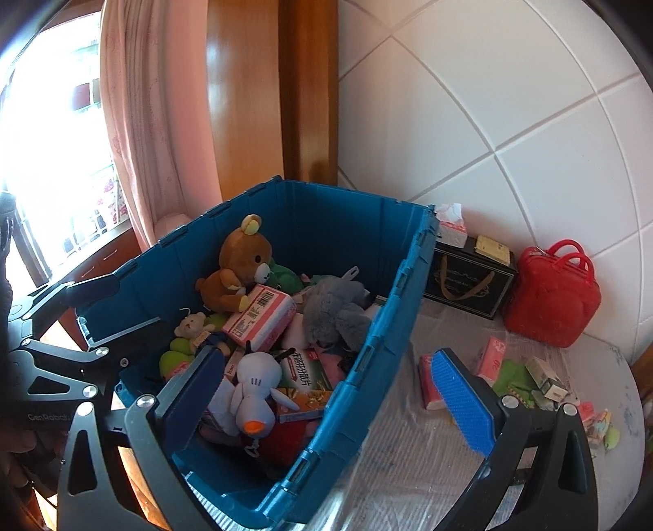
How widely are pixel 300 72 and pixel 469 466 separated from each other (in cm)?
98.5

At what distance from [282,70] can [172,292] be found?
592 millimetres

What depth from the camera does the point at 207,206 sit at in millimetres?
1192

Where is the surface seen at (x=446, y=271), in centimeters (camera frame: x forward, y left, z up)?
(61.2, -31.8, 1.2)

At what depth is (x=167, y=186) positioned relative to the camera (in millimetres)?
1130

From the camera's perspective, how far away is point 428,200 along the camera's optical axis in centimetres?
66.0

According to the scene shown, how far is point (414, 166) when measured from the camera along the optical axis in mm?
622

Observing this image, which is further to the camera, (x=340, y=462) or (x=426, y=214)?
(x=426, y=214)

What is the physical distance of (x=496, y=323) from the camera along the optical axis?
1.990 feet

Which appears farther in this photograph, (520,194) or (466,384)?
(520,194)

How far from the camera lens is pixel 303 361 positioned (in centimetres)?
39.8

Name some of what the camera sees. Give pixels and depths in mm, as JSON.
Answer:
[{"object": "packets", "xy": [492, 355], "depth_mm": 430}, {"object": "blue bin", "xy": [369, 355], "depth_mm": 210}]

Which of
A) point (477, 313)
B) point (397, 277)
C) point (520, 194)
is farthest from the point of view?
point (477, 313)

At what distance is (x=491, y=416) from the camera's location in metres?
0.060

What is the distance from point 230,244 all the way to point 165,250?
0.125m

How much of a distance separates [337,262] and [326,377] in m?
0.353

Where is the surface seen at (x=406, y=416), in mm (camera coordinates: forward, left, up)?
(427, -160, -280)

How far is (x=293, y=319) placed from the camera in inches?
17.74
